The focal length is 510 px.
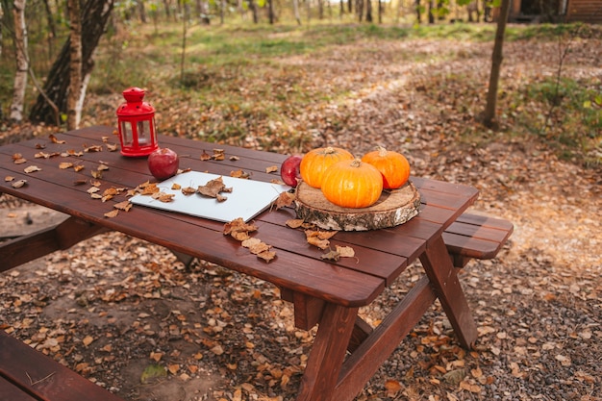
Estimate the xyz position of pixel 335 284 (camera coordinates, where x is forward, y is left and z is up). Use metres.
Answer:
(1.68, -0.11, -0.27)

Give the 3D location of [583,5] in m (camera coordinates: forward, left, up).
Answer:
(15.18, -8.33, 5.76)

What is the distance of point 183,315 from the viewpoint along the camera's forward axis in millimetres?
3494

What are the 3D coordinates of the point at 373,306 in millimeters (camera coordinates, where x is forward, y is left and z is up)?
(3637, -513, -748)

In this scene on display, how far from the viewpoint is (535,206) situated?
504 cm

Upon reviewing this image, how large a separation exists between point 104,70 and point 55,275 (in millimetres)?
6936

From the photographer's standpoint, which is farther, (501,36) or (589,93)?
(589,93)

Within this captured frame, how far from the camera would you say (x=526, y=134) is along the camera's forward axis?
21.2 feet

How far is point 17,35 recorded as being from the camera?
653 centimetres

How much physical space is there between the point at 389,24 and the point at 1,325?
1639 centimetres

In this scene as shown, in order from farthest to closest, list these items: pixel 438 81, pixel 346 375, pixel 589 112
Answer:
pixel 438 81, pixel 589 112, pixel 346 375

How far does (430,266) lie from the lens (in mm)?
2529

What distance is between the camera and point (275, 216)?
223 centimetres

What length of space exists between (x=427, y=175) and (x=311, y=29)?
11.7 metres

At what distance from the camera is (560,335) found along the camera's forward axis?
10.5 feet

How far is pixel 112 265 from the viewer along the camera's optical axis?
417 cm

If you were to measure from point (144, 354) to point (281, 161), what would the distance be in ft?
4.68

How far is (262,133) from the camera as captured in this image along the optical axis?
6801 millimetres

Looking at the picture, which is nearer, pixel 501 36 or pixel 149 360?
pixel 149 360

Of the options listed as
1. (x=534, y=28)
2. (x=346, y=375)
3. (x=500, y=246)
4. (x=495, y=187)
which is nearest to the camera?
(x=346, y=375)

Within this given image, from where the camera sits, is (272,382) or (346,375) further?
(272,382)

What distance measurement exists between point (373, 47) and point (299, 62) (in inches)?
99.5

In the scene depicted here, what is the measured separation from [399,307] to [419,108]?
17.2 ft
